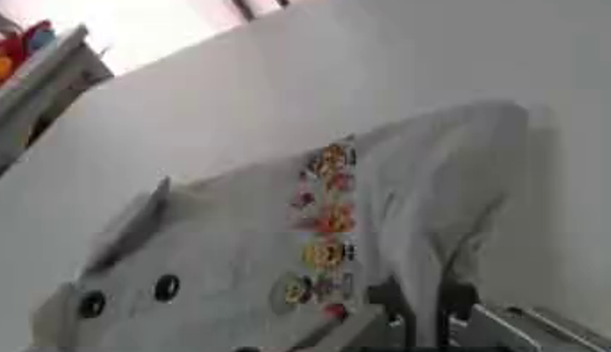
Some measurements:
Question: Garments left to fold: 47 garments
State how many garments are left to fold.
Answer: 47 garments

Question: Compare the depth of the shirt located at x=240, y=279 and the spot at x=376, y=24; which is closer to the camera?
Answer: shirt located at x=240, y=279

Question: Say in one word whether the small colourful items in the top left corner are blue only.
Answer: No

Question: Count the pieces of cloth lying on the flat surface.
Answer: One

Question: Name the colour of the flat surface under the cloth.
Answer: White

